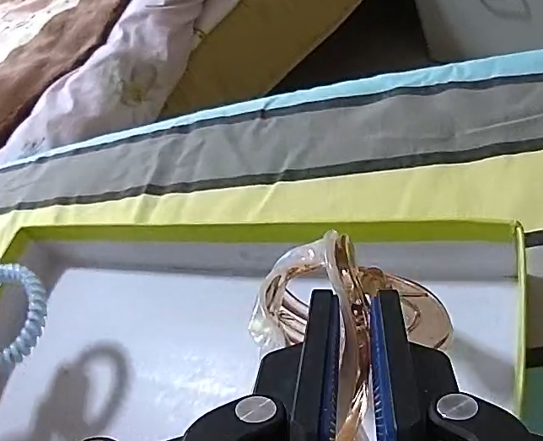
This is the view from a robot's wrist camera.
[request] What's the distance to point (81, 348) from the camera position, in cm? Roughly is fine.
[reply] 25 cm
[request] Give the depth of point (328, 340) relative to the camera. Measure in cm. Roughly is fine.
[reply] 10 cm
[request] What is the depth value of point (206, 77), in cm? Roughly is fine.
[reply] 74 cm
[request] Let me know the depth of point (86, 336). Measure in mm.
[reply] 258 mm
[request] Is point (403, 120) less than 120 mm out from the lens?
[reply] no
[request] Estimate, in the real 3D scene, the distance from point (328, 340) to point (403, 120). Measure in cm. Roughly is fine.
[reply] 19 cm
